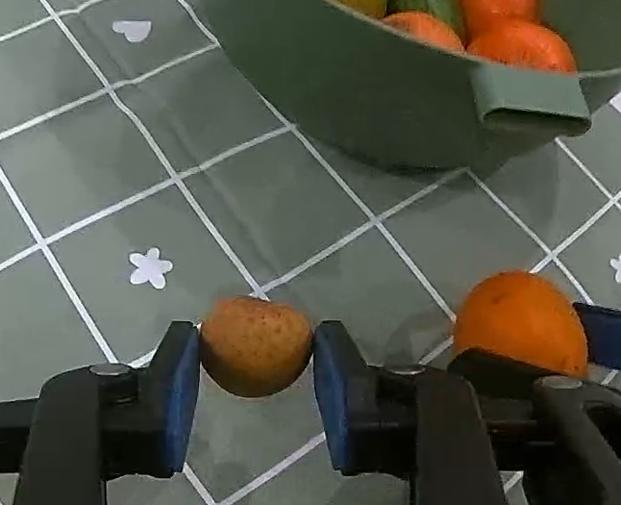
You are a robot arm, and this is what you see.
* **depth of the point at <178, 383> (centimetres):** 11.8
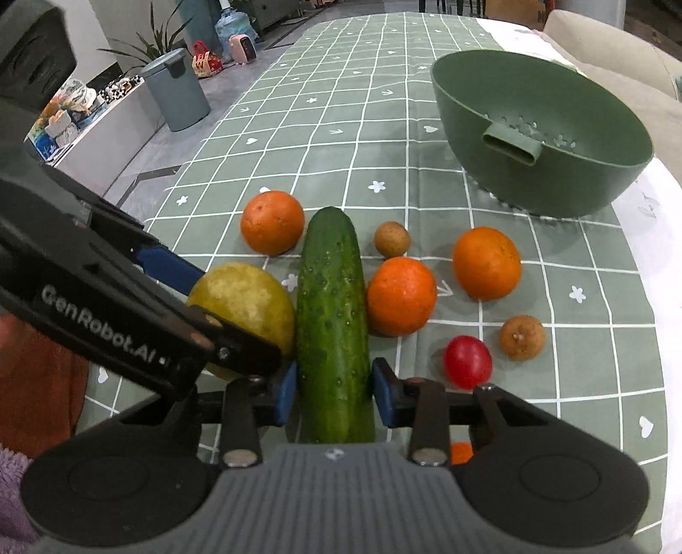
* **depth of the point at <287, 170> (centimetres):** 29.2
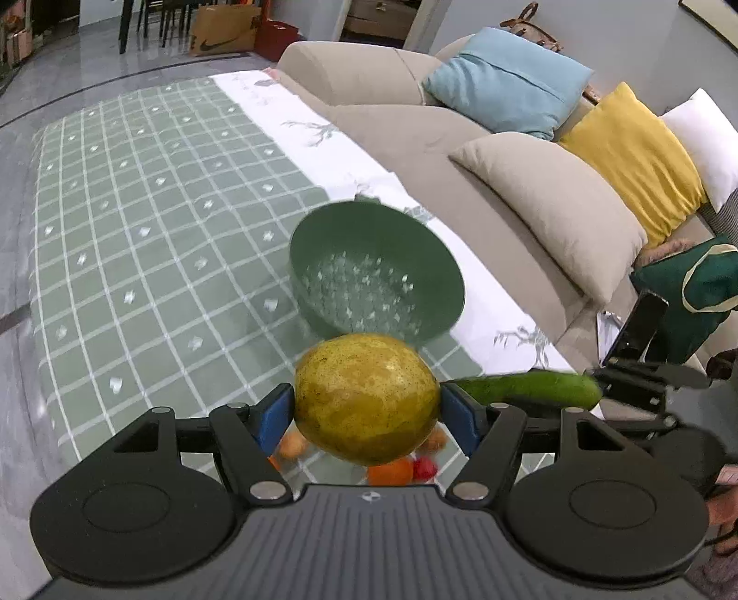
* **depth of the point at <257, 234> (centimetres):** 43.1
